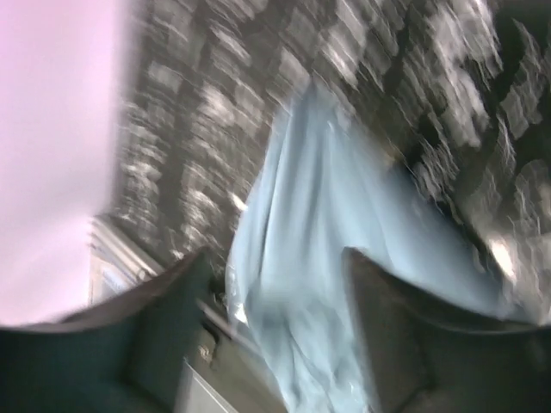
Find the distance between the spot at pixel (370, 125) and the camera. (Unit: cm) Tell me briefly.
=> The spot at pixel (370, 125) sits about 34.3 centimetres away.
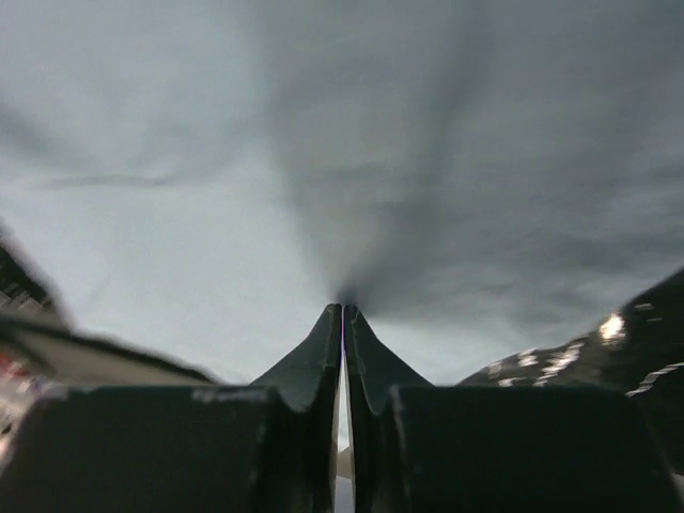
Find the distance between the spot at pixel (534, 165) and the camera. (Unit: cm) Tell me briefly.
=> The spot at pixel (534, 165) sits about 9.3 centimetres away.
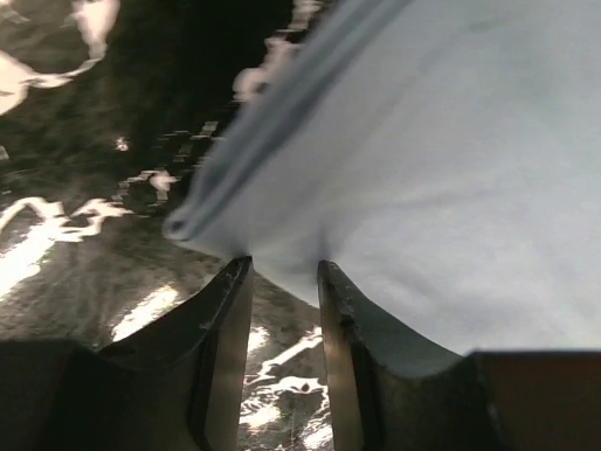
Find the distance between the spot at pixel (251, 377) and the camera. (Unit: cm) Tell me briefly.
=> The spot at pixel (251, 377) sits about 20.4 centimetres away.
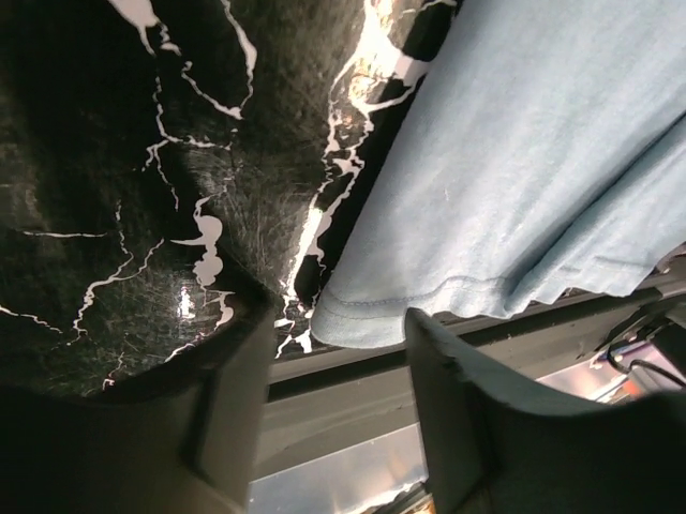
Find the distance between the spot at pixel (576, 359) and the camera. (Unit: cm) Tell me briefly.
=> The spot at pixel (576, 359) sits about 45.4 centimetres away.
